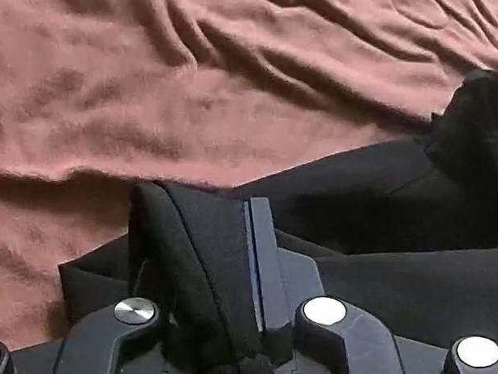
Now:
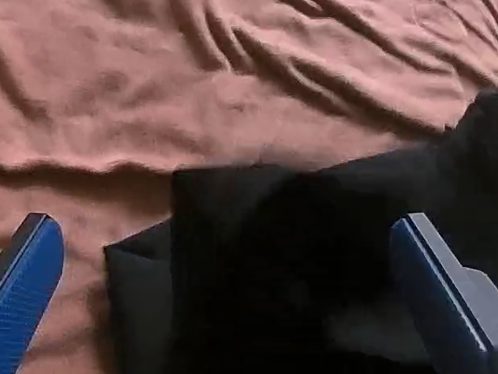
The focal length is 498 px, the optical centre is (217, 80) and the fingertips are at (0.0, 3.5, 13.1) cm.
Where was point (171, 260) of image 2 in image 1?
[128, 279]
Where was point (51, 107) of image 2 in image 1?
[2, 112]
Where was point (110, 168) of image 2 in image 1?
[67, 176]
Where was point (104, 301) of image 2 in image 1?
[61, 323]
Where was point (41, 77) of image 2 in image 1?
out of view
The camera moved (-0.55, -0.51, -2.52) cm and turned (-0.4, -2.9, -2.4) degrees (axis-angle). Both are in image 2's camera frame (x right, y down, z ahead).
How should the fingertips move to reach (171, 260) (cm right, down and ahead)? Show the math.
Same point in image 1: (128, 279)
Lens distortion: too large to triangulate
Estimated depth ≈ 21.6 cm
Right of the camera ≈ -2.1 cm
Down from the camera ≈ 8.2 cm
From the fingertips = (right, down, depth) - fingertips = (-2.1, 8.2, 21.6) - (0.0, 3.5, 13.1) = (-2.1, 4.7, 8.5) cm
Between the fingers? no
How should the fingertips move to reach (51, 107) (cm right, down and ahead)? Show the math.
Same point in image 1: (2, 112)
Lens distortion: too large to triangulate
Estimated depth ≈ 27.5 cm
Right of the camera ≈ -9.6 cm
Down from the camera ≈ 1.5 cm
From the fingertips = (right, down, depth) - fingertips = (-9.6, 1.5, 27.5) - (0.0, 3.5, 13.1) = (-9.6, -2.0, 14.4) cm
Between the fingers? no
